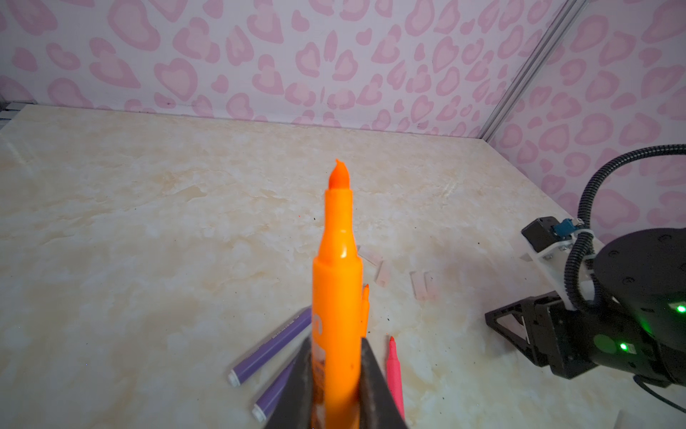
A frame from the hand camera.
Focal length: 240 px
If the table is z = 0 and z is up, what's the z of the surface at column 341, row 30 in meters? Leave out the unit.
0.183
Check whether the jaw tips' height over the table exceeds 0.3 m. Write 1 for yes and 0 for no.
0
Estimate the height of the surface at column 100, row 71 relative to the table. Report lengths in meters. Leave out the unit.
0.051
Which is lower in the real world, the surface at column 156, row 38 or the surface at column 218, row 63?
surface at column 218, row 63
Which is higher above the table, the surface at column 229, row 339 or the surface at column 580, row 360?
surface at column 580, row 360
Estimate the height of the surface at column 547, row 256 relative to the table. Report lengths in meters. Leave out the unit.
0.121
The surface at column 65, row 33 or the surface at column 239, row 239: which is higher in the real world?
surface at column 65, row 33
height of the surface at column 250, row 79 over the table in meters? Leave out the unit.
0.070
